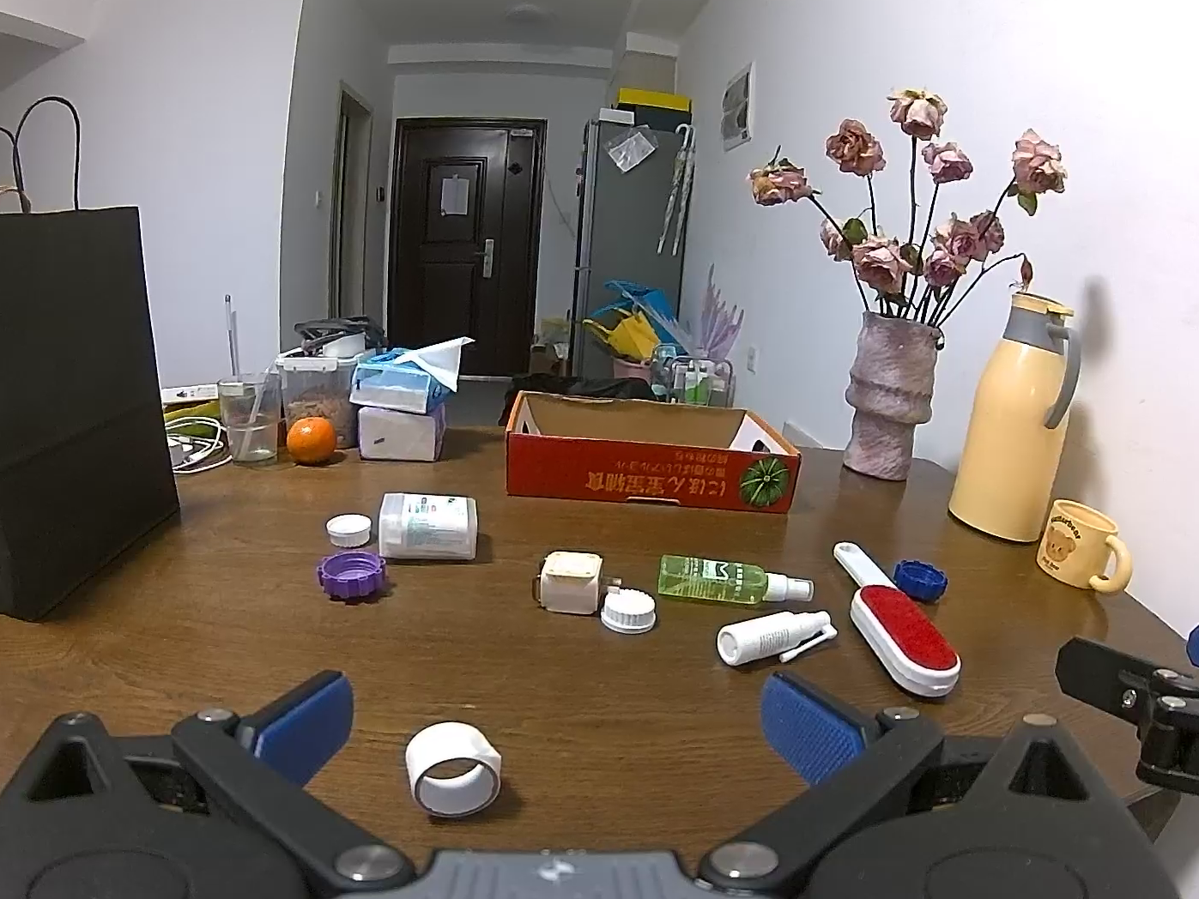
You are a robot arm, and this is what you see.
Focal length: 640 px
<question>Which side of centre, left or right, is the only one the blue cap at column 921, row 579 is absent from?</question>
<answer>Left</answer>
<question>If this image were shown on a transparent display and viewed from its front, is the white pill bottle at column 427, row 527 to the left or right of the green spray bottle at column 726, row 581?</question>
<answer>Left</answer>
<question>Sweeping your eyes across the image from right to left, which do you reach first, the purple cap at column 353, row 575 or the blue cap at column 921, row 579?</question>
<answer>The blue cap</answer>
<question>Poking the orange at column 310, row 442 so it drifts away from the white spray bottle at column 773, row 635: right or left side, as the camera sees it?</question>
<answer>Right</answer>
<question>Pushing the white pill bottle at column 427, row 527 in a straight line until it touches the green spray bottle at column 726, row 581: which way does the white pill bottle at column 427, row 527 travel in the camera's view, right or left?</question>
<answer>Right</answer>
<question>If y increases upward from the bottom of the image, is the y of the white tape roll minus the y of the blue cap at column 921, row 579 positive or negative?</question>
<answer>Negative</answer>
